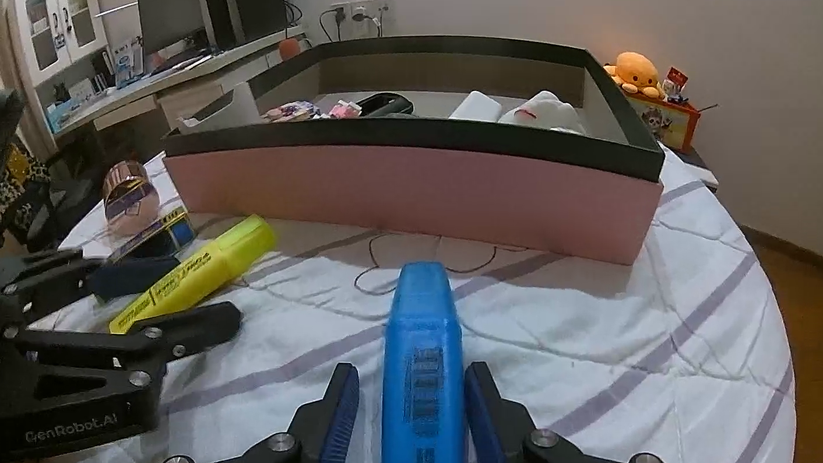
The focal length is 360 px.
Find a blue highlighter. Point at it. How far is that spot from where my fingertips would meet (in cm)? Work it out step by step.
Where the fingertips would meet: at (411, 383), depth ≈ 12.9 cm
Blue highlighter: at (425, 398), depth ≈ 9.9 cm
Ahead = object depth - fingertip depth = 9.9 - 12.9 = -3.0 cm
Right of the fingertips ≈ 0.4 cm
Down from the fingertips ≈ -0.4 cm
Distance = sqrt(ahead^2 + right^2 + down^2) = sqrt((-3.0)^2 + 0.4^2 + (-0.4)^2) = 3.1 cm
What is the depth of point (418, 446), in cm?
9.1
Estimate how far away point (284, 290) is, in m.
0.154
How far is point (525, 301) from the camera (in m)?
0.136
